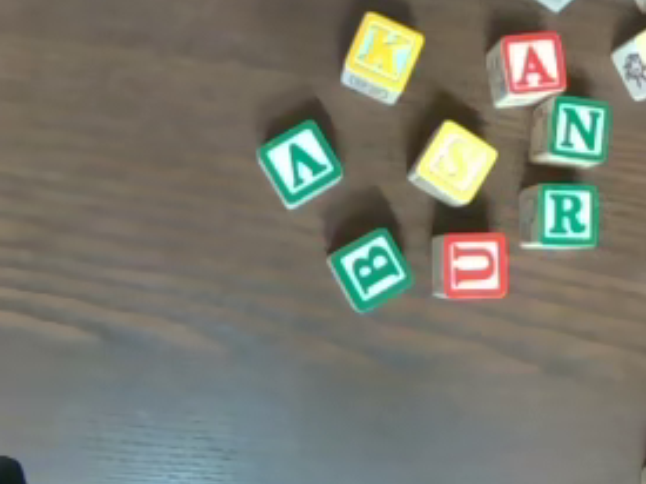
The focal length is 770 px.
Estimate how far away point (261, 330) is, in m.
0.375
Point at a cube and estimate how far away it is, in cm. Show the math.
Position in the image: (391, 43)
Endpoints: (366, 93), (397, 24)
Size in the image = sqrt((397 - 366)^2 + (93 - 24)^2) = 76 px
Physical size: about 3.5 cm
Depth = focal length * physical size / size in the image = 770 * 3.5 / 76 = 35.5 cm
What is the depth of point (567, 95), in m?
0.402
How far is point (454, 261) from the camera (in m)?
0.359
